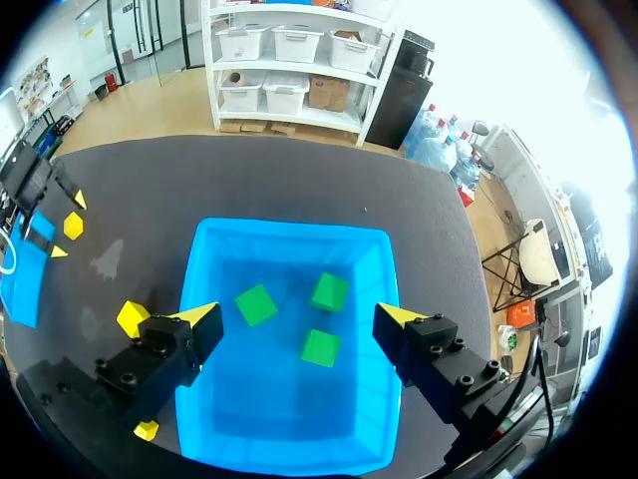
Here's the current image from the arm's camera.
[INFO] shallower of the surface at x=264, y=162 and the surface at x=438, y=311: the surface at x=438, y=311
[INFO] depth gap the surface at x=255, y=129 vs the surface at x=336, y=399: 120.0 cm
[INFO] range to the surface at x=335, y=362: 18.2 cm
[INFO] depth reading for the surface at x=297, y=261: 22.3 cm
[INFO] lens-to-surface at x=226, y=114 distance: 124.9 cm
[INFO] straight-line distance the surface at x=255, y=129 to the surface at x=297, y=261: 142.6 cm
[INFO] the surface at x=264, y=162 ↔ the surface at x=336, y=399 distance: 32.2 cm
